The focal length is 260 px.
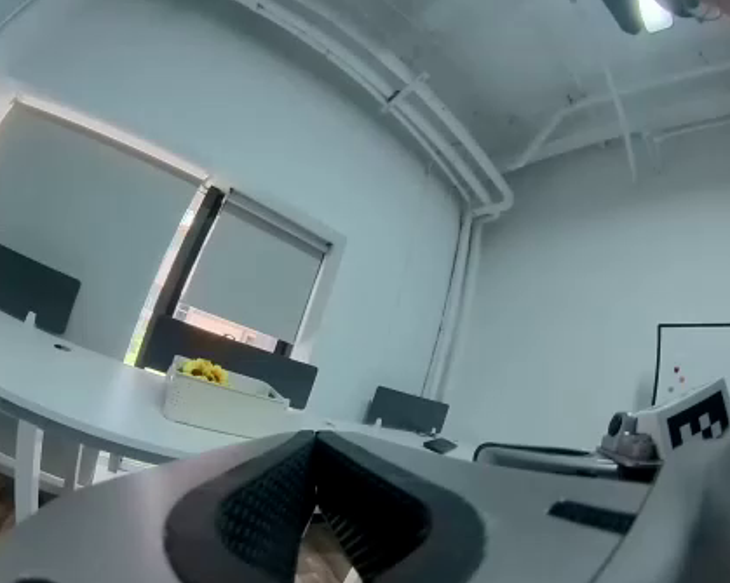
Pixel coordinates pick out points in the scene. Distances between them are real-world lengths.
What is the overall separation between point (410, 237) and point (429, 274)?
32.9cm

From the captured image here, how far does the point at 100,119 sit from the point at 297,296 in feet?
4.603

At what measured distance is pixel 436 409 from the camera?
1825 mm

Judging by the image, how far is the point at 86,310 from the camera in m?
0.758

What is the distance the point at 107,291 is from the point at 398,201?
71.82 inches

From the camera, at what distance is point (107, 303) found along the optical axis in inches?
32.41

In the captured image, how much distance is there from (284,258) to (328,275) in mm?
276

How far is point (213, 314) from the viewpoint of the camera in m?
1.196

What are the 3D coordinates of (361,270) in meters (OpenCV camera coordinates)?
(-0.019, -0.126, 1.597)

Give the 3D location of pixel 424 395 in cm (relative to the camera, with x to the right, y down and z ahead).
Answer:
(46.5, 78.1, 192.7)

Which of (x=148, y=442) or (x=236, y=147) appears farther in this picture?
(x=236, y=147)

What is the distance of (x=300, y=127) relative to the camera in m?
1.384

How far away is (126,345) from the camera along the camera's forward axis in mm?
867

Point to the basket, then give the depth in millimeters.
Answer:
[220,401], 617 millimeters

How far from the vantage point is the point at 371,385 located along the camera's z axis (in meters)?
1.620

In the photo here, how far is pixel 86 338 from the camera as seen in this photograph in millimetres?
748

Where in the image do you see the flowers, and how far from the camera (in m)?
(204, 369), 0.671 m

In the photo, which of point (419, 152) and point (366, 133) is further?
point (419, 152)

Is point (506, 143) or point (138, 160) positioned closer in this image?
point (138, 160)
